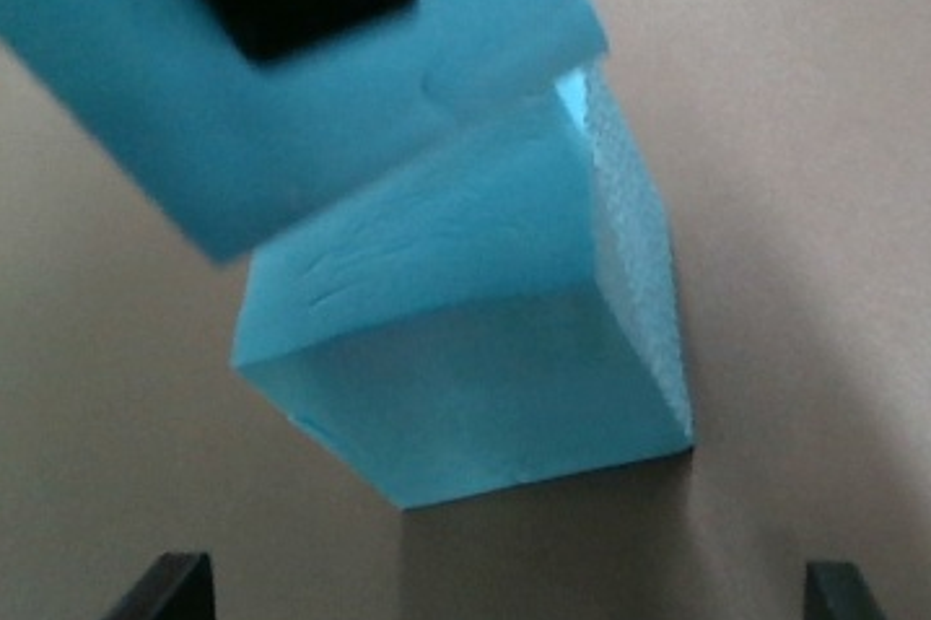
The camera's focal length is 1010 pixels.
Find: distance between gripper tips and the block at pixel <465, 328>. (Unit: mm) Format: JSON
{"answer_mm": 43}
